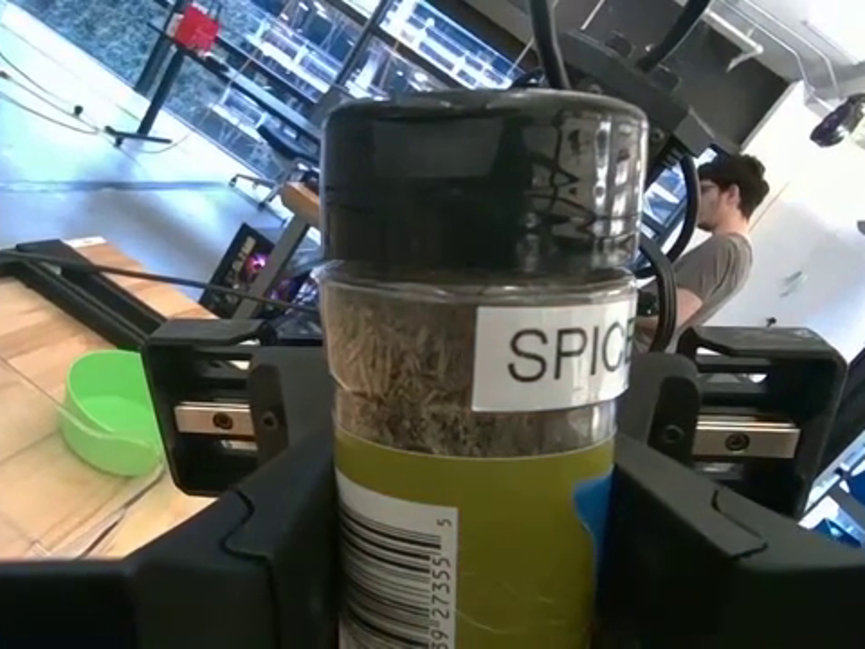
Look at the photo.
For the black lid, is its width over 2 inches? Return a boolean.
False
